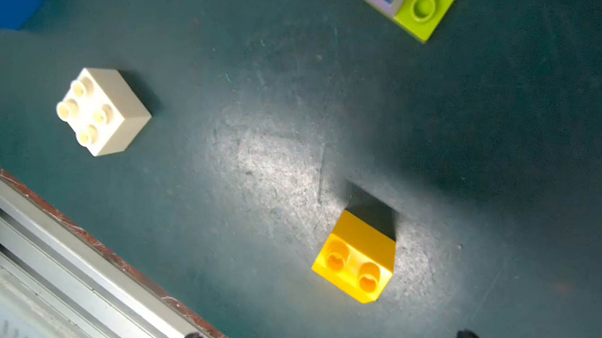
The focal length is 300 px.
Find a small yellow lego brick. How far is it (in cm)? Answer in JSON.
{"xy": [356, 256], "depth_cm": 13.3}
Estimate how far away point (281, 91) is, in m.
0.15
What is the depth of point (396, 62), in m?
0.14
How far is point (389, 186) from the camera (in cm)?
15.2
